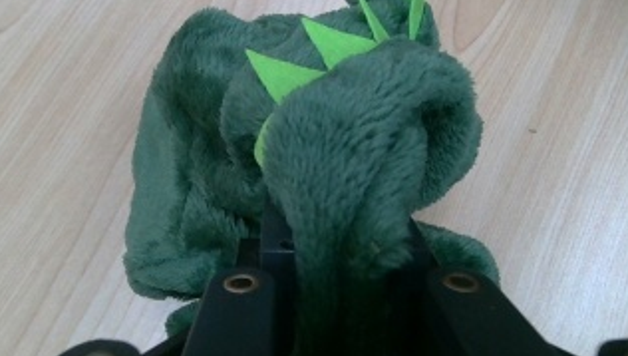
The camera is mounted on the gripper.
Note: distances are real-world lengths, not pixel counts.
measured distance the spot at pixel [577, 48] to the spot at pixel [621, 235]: 10 centimetres.
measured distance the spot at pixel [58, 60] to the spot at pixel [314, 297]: 22 centimetres.
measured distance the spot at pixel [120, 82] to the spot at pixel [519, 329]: 22 centimetres.
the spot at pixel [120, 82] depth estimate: 22 centimetres.
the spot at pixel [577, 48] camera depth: 23 centimetres.
